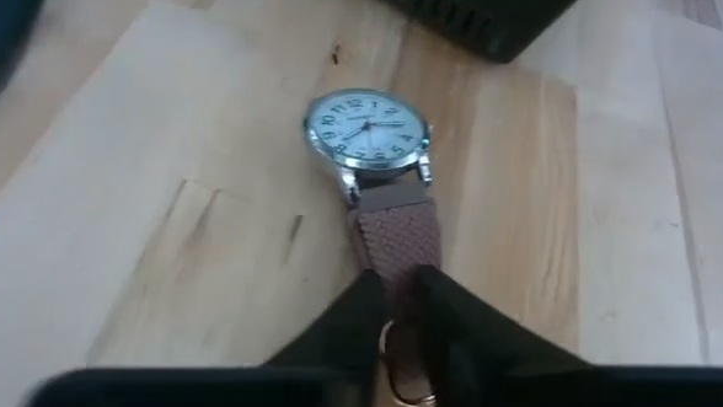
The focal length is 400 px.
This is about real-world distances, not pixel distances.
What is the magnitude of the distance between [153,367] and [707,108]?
0.764ft

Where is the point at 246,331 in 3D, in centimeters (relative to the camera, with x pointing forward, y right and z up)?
(10.3, -3.0, -3.3)

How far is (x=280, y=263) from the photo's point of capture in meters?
0.112

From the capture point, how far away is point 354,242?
11.0 centimetres

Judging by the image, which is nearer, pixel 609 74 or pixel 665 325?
pixel 665 325

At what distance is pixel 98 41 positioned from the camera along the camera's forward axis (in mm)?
133

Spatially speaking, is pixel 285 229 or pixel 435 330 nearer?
pixel 435 330

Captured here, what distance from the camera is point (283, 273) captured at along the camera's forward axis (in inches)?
4.36

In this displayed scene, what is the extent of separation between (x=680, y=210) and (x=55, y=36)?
0.227m

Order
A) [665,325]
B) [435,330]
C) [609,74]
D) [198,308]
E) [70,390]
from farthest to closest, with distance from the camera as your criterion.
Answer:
1. [609,74]
2. [665,325]
3. [198,308]
4. [435,330]
5. [70,390]

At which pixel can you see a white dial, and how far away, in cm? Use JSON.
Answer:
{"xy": [368, 127], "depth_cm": 11.5}

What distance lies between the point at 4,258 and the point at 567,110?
0.189 metres

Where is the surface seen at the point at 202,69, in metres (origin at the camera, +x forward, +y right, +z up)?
(0.136, -0.054, 0.045)

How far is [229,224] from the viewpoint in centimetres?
11.4

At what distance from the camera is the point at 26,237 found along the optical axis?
0.103 meters

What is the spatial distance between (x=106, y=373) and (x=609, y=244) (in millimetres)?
146

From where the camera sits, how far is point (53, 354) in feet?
0.305

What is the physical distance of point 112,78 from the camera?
0.128 metres
